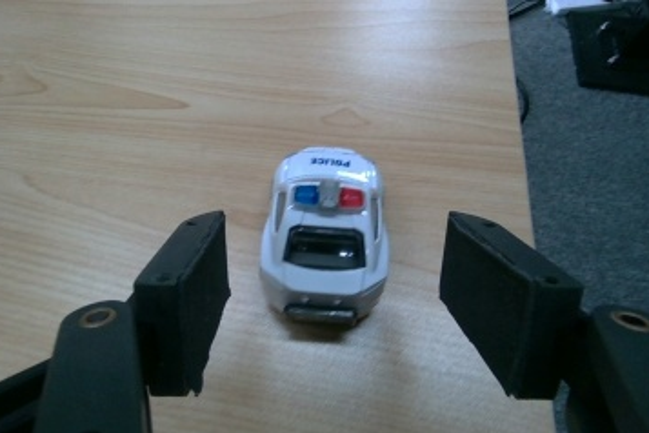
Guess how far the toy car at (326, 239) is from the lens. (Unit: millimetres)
117
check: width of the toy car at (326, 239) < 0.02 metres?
No
